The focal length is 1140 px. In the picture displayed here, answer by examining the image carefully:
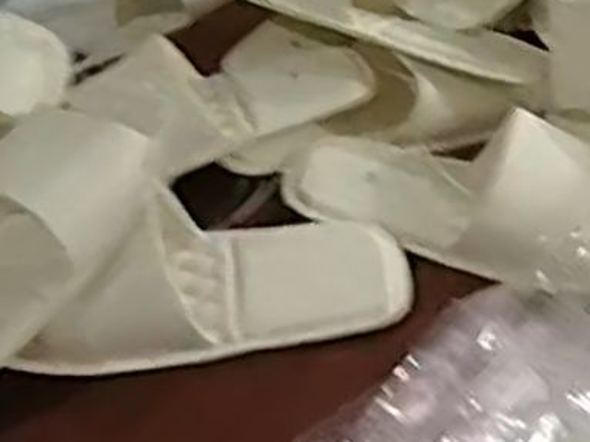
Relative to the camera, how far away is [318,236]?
0.66 meters

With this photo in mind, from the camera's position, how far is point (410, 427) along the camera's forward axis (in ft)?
1.68

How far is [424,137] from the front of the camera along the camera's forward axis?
29.00 inches

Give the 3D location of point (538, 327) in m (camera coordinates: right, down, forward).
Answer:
(0.120, 0.052, 0.553)

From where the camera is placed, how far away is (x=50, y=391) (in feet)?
1.95

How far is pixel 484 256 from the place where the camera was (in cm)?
64.1

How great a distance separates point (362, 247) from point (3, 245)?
0.20 meters

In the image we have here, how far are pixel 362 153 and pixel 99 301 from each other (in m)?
0.21

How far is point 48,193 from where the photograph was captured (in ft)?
1.94

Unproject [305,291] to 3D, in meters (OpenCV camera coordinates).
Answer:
(0.007, 0.039, 0.628)

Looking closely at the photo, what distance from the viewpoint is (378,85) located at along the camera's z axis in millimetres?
734

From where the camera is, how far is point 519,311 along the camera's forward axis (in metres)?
0.56

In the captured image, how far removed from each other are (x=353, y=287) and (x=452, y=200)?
0.10 m

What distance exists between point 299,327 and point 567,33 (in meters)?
0.27

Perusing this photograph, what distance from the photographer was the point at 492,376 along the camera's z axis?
1.751 feet

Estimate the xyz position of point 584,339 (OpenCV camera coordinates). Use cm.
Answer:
(14.1, 5.8, 54.8)
